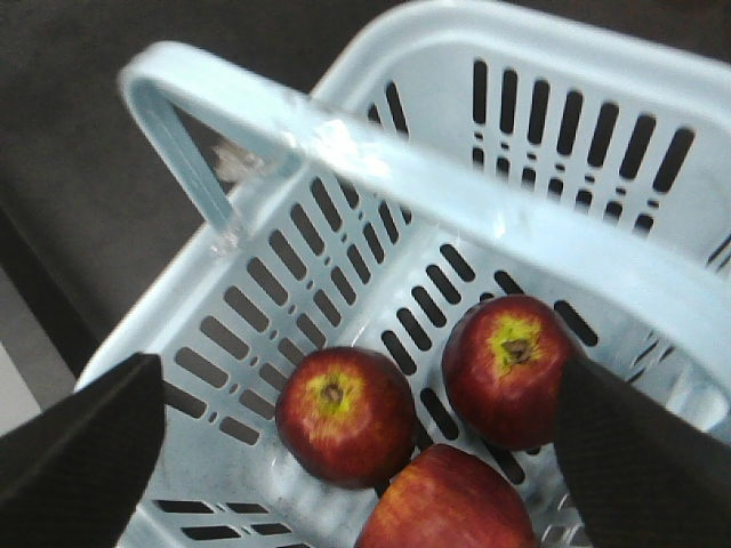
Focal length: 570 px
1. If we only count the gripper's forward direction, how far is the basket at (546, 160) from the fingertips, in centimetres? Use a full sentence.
The basket at (546, 160) lies ahead of the gripper tips, along the gripper axis, by 20.0 centimetres.
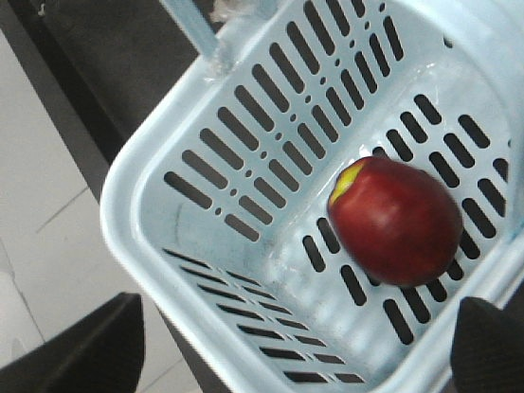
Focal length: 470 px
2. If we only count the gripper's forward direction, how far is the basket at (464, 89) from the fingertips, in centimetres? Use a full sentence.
The basket at (464, 89) lies ahead of the gripper tips, along the gripper axis, by 25.1 centimetres.
